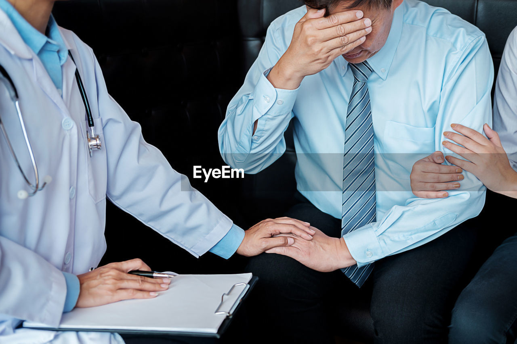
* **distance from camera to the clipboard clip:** 1.14 m
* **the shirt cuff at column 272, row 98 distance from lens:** 1.44 m
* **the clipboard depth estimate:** 1.04 m
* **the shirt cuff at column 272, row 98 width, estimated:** 0.09 m
